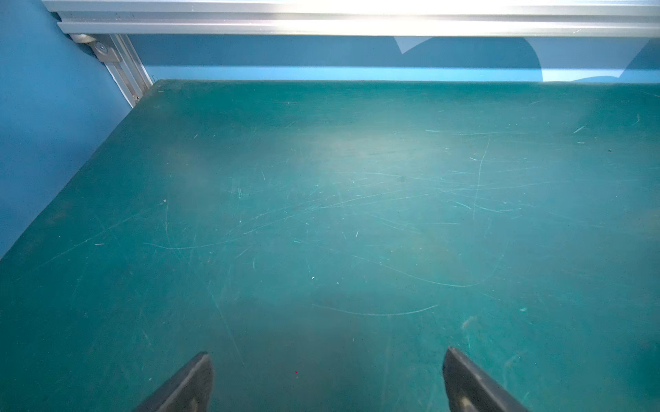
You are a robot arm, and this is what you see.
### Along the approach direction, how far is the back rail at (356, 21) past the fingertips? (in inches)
Approximately 11.6 in.

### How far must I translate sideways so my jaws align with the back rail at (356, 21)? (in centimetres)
3.7 cm right, roughly.

